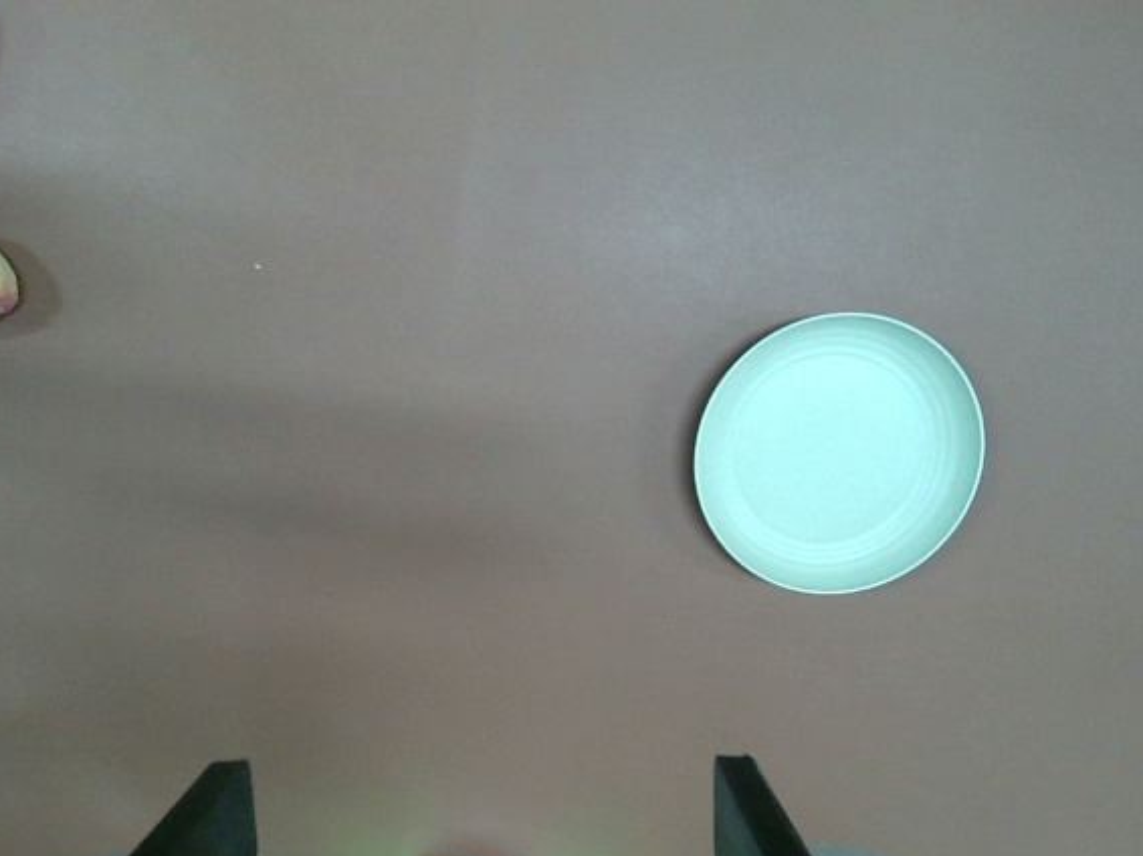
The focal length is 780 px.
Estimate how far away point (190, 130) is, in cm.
59.7
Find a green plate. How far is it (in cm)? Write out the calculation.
Position in the image: (839, 459)
Endpoints: (695, 453), (982, 453)
Size in pixels = 982 - 695 = 287 px
Actual size ≈ 22.5 cm
Distance = focal length × actual size / size in pixels = 780 × 22.5 / 287 = 61.1 cm
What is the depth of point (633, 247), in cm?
60.1
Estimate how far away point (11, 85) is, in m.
0.595
